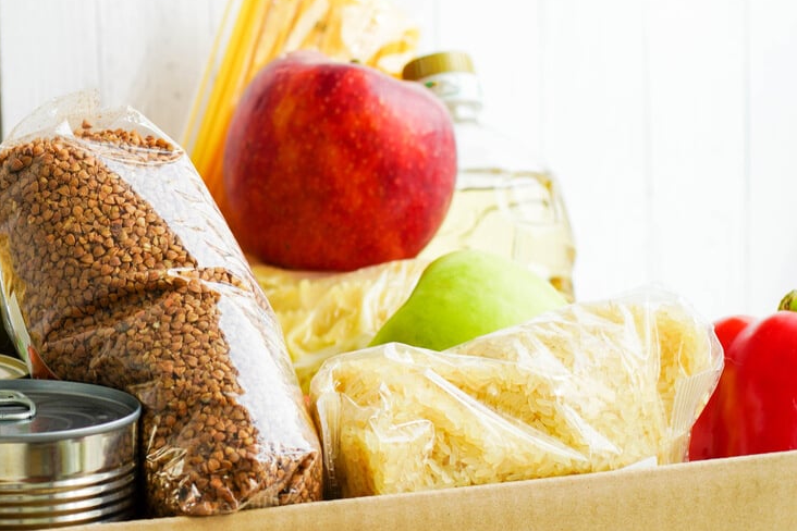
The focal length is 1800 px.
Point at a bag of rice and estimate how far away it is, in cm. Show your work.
Pixel: (520, 398)
Edge pixels: (322, 435), (722, 361)
Apparent size = √((722 - 322)² + (435 - 361)²) = 407 px
True size ≈ 15.1 cm
Distance = focal length · true size / apparent size = 1800 · 15.1 / 407 = 66.8 cm
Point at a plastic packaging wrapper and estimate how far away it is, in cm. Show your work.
Pixel: (148, 305)
Edge pixels: (27, 118), (276, 503)
Apparent size = √((276 - 27)² + (503 - 118)²) = 459 px
True size ≈ 16.2 cm
Distance = focal length · true size / apparent size = 1800 · 16.2 / 459 = 63.5 cm
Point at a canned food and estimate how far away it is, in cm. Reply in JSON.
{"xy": [9, 456], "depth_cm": 56.8}
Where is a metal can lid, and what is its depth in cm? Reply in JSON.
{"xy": [9, 410], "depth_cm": 59.9}
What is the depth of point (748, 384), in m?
0.76
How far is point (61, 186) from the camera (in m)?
0.65
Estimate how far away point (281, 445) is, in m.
0.61
